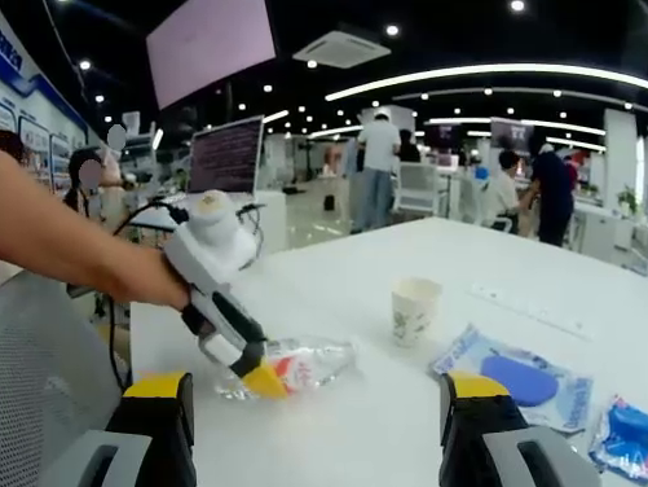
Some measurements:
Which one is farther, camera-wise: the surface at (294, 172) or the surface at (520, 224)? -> In this photo, of the surface at (294, 172) and the surface at (520, 224), the more distant one is the surface at (294, 172).
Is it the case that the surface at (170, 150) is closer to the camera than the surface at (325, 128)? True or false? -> True.
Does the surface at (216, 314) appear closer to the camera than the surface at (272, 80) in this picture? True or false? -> True.
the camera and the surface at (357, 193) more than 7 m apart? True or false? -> False.
